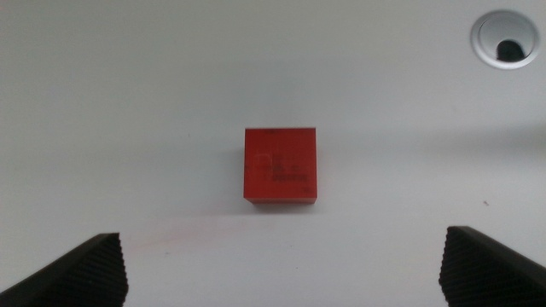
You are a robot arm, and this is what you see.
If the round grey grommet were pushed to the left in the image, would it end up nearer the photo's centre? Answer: yes
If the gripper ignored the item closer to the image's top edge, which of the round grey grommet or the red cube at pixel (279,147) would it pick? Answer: the red cube
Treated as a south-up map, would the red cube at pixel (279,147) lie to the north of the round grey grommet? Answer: yes
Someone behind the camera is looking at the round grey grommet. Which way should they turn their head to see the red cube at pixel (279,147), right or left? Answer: left
